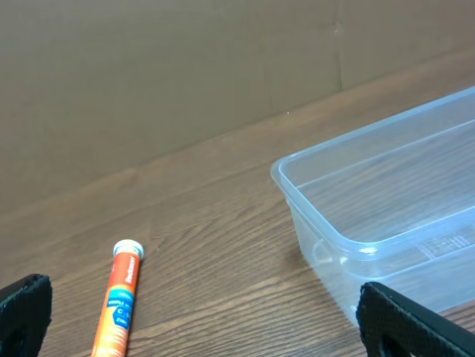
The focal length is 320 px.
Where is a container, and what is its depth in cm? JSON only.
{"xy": [402, 191], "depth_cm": 35.2}
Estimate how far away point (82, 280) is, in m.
0.382
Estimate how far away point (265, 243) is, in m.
0.346
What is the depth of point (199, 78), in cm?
57.3
